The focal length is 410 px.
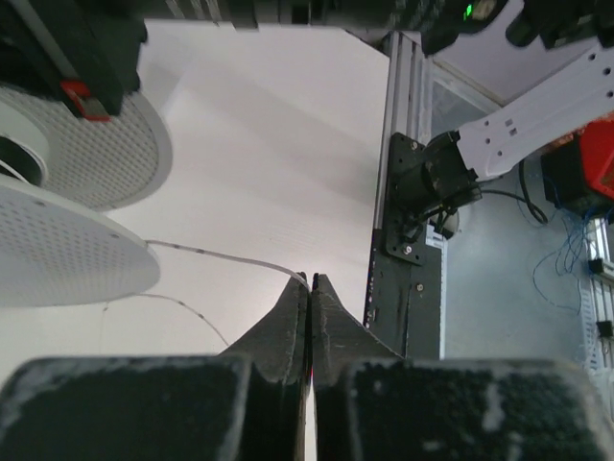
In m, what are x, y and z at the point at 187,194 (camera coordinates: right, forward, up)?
(-0.129, 0.448, 0.039)

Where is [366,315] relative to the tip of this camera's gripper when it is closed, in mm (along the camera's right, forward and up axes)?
(72, 361, -87)

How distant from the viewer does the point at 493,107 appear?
0.779 metres

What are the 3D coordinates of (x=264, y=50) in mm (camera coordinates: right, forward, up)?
(-57, 556, 243)

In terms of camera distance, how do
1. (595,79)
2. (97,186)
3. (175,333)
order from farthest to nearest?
(175,333), (595,79), (97,186)

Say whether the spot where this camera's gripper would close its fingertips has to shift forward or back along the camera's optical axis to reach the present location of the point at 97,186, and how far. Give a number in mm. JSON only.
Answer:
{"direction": "forward", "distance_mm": 85}

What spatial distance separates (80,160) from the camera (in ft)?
0.701

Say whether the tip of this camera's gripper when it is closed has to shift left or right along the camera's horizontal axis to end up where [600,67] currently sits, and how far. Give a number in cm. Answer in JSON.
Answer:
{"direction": "right", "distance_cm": 24.0}

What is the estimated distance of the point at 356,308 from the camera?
50.7 cm

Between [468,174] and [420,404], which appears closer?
[420,404]

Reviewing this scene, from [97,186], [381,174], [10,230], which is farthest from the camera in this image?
[381,174]

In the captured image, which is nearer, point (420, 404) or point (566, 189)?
point (420, 404)

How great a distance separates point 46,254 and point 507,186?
73.3 centimetres

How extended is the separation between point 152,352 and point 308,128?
33.6 cm

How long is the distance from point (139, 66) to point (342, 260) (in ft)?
1.066

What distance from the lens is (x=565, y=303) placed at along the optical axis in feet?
2.331

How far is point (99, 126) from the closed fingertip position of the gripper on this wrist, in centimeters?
13.0

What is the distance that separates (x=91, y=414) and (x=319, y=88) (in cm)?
59.5

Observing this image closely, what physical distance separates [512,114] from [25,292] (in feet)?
1.392

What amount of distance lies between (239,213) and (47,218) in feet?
1.089

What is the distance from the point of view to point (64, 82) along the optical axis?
0.390 ft

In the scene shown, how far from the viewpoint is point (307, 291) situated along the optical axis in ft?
0.403

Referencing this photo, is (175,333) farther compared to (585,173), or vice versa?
(585,173)

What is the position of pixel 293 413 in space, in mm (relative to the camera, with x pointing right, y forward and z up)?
(-2, 50, -22)

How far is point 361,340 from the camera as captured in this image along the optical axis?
0.085 m

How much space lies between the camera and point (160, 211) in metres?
0.428

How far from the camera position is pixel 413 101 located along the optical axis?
0.671 meters
